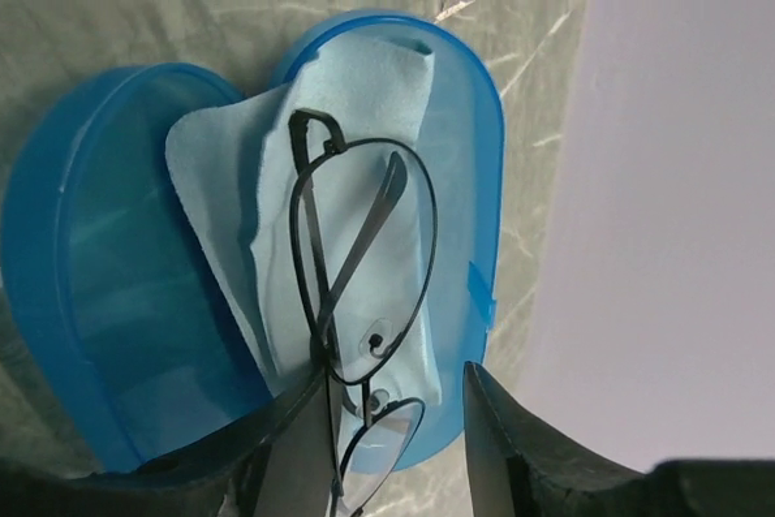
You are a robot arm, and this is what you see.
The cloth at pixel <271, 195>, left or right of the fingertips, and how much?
left by 2.4cm
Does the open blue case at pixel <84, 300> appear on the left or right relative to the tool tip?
left
